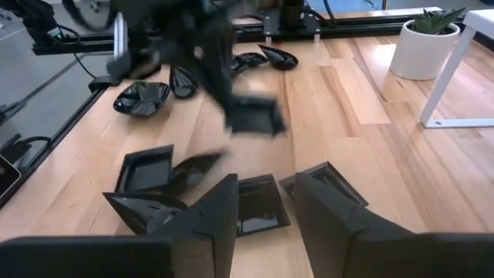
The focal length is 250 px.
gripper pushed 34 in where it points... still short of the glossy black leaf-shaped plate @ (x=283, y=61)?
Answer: no
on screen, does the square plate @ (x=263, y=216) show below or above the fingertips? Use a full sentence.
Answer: In the picture, the square plate @ (x=263, y=216) is below the fingertips.
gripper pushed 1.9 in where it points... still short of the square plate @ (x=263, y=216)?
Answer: yes
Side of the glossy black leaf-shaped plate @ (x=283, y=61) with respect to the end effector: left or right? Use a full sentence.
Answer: In the photo, the glossy black leaf-shaped plate @ (x=283, y=61) is found to the right of the gripper.
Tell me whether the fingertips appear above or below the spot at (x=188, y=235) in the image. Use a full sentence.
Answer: In the image, the fingertips are above the spot at (x=188, y=235).
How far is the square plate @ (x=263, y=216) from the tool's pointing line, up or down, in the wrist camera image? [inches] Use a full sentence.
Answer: In the end effector frame, the vertical misalignment between the approach axis and the square plate @ (x=263, y=216) is 3.9 in down.
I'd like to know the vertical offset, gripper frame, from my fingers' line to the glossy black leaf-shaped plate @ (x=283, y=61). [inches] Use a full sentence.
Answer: In tool coordinates, the vertical delta from the gripper's pointing axis to the glossy black leaf-shaped plate @ (x=283, y=61) is 1.2 in up.
